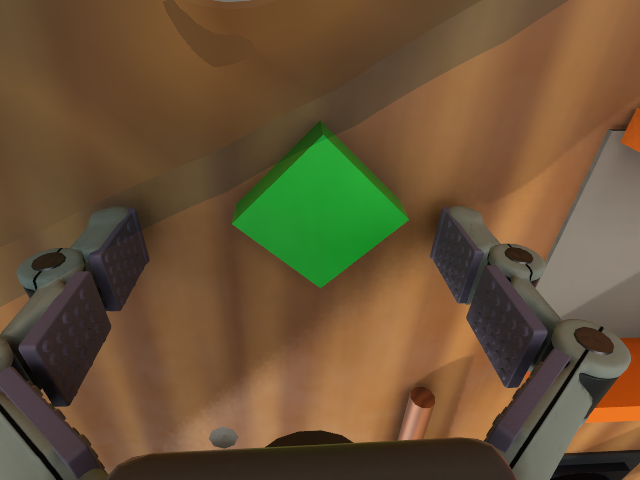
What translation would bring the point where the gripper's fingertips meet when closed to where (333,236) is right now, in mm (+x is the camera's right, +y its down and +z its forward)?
(14, 2, -3)

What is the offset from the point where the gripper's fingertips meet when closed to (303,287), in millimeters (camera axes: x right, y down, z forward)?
(2, 24, 29)

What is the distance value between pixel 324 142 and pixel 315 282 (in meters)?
0.057

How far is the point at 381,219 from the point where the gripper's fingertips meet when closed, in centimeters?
3.2

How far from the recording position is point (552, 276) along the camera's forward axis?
0.172m

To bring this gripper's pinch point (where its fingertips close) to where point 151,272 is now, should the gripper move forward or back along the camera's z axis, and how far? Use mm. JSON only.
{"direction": "forward", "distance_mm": 19}

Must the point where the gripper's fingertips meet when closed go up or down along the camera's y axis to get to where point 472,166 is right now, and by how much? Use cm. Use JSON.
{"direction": "up", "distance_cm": 2.4}

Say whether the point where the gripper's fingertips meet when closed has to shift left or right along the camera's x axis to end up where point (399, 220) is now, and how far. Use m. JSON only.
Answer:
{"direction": "right", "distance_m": 0.038}

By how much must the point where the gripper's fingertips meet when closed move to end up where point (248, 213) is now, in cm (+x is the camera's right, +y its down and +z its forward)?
(-1.5, -0.6, -1.1)

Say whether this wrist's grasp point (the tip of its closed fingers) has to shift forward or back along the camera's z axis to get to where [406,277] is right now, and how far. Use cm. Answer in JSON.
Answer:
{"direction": "forward", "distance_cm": 2.9}

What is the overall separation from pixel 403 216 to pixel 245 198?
0.057m

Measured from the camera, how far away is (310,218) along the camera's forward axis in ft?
0.432

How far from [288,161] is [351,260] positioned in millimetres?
44

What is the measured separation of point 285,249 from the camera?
0.139m

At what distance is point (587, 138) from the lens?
0.136 metres

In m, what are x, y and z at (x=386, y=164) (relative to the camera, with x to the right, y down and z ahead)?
(0.024, -0.027, 0.137)

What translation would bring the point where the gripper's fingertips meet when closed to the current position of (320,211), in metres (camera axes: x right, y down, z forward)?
(0.010, -0.007, -0.009)

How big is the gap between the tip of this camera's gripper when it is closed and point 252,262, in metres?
0.029

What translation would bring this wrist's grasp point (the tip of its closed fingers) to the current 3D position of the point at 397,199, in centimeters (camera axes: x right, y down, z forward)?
(3.9, -1.2, 0.3)

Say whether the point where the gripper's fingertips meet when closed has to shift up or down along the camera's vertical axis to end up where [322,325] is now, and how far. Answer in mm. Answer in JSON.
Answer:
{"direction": "down", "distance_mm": 44}
